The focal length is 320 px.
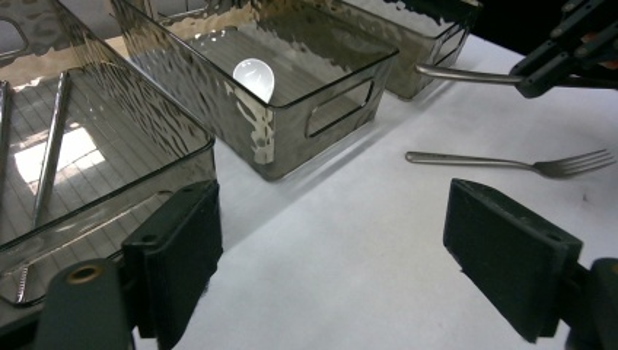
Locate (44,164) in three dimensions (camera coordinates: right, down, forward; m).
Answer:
(-0.206, -0.009, 0.244)

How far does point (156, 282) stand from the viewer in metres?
0.062

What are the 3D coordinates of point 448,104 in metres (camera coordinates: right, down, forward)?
(0.165, -0.084, 0.374)

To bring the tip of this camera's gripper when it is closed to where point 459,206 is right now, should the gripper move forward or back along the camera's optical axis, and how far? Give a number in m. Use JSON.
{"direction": "back", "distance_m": 0.022}

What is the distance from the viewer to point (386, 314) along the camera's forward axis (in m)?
0.202

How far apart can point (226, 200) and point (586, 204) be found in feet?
1.056

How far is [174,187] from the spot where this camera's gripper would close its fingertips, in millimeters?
105

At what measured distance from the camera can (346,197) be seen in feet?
0.859

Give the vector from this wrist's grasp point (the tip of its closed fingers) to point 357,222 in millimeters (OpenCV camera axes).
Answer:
(28, 29, 133)

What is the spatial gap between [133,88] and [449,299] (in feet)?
0.903

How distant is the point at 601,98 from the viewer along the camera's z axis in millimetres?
428

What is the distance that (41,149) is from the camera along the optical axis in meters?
0.256

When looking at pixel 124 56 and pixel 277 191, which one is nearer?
pixel 277 191

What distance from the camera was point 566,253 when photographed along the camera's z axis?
63 millimetres

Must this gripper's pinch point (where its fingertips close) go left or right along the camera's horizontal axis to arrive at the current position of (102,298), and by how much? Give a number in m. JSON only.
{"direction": "left", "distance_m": 0.045}

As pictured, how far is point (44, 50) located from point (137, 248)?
1.183ft

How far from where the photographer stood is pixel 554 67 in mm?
259

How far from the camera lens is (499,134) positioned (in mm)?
344

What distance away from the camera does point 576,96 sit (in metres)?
0.423

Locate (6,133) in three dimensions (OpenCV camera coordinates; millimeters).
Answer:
(-254, -35, 264)

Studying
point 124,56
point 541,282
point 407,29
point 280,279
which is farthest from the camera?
point 124,56

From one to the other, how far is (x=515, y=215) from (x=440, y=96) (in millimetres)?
343

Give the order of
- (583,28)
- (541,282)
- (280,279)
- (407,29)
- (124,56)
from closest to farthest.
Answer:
(541,282) < (280,279) < (583,28) < (407,29) < (124,56)

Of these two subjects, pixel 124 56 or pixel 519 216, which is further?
pixel 124 56

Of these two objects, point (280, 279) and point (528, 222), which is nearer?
point (528, 222)

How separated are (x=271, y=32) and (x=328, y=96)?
206mm

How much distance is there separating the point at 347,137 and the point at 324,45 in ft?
0.367
